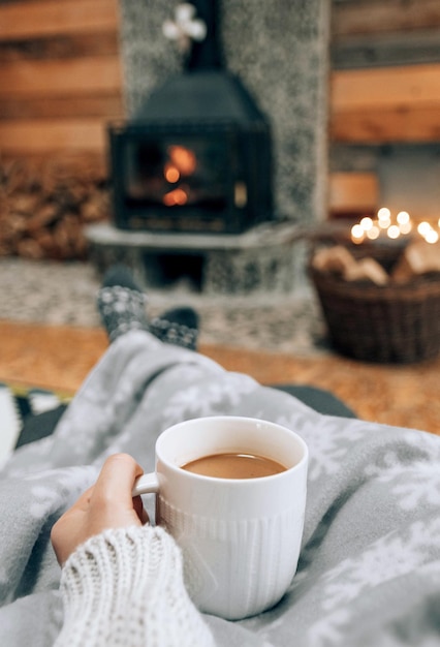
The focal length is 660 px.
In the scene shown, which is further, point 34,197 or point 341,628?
point 34,197

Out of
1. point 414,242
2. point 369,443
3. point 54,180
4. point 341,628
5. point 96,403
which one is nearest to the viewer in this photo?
point 341,628

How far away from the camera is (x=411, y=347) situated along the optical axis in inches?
78.4

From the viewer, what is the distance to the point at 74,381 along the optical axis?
194 cm

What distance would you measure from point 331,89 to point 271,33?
36 centimetres

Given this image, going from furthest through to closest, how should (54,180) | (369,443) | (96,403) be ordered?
(54,180)
(96,403)
(369,443)

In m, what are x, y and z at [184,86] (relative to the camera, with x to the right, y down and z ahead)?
(-0.15, -1.03, 2.84)

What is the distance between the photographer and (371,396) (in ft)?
5.93

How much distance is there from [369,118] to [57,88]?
1774 mm

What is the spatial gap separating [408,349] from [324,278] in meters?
0.33

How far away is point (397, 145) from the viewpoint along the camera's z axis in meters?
2.88

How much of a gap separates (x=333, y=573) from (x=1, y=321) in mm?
2297

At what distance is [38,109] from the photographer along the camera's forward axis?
3.73 meters

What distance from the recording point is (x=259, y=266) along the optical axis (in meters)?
2.80

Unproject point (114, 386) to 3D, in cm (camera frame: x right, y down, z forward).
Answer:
(-15, 9, 93)

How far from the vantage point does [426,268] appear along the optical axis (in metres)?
1.98

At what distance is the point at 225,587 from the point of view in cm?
45

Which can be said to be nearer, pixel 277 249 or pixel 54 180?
pixel 277 249

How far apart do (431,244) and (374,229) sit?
1.50 ft

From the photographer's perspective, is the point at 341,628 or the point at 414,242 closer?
the point at 341,628

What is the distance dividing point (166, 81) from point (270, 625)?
2791 mm

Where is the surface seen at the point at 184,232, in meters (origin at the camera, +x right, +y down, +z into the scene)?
(-0.15, -0.40, 2.84)

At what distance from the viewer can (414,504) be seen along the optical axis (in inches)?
20.5
